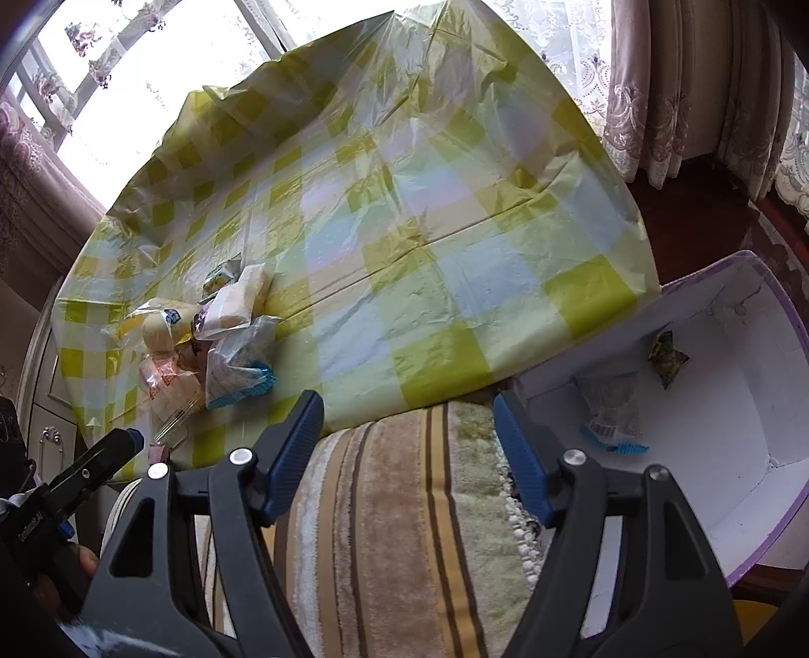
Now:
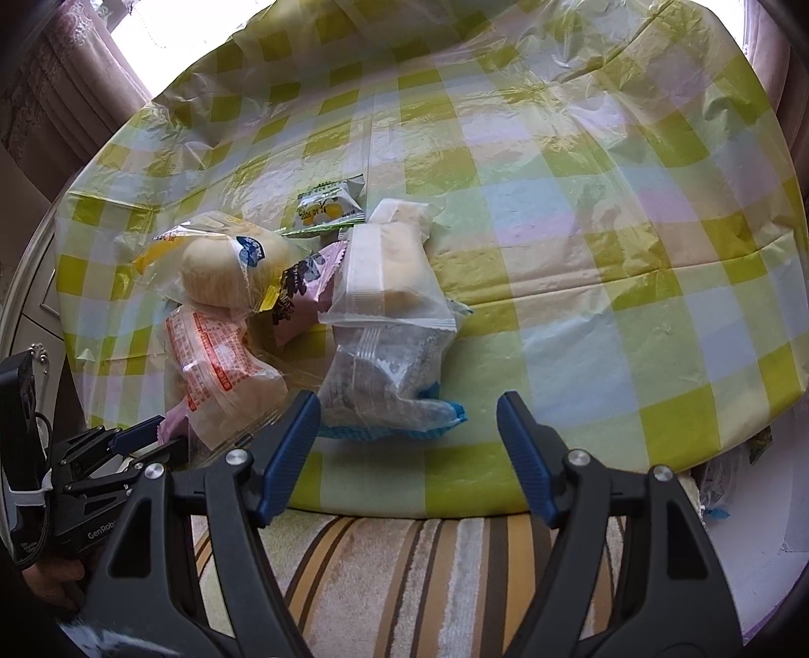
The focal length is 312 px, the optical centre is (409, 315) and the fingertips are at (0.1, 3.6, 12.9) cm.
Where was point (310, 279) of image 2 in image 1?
[197, 322]
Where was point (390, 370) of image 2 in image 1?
[226, 355]
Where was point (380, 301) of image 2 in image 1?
[219, 323]
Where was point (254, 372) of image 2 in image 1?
[180, 374]
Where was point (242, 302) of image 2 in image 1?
[173, 344]
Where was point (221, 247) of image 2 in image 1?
[157, 317]
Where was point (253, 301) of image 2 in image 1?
[174, 342]
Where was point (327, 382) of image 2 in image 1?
[207, 370]
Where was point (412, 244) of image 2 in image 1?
[242, 290]
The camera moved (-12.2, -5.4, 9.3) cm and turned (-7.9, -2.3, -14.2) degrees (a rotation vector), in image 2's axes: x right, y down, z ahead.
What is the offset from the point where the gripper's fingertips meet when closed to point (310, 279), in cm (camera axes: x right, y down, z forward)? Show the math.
Same point in image 1: (197, 322)
Lens distortion: too large to triangulate
Depth by eye ≈ 14.0 cm
Right of the camera ≈ -4.6 cm
Down from the camera ≈ -1.7 cm
From the fingertips = (right, down, depth) − fingertips = (-4.6, -1.7, 14.0) − (0.1, 3.6, 12.9) = (-4.7, -5.3, 1.1) cm
Would closing now pinch that exact spot? no
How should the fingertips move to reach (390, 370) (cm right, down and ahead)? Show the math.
Same point in image 1: (226, 355)
Lens distortion: too large to triangulate
Depth by eye ≈ 11.9 cm
Right of the camera = (x − centre x) × depth ÷ focal length = (390 − 409) × 11.9 ÷ 312 = -0.7 cm
Down from the camera = (y − centre y) × depth ÷ focal length = (370 − 315) × 11.9 ÷ 312 = 2.1 cm
From the fingertips = (right, down, depth) − fingertips = (-0.7, 2.1, 11.9) − (0.1, 3.6, 12.9) = (-0.8, -1.5, -1.0) cm
Would closing now pinch that exact spot? maybe
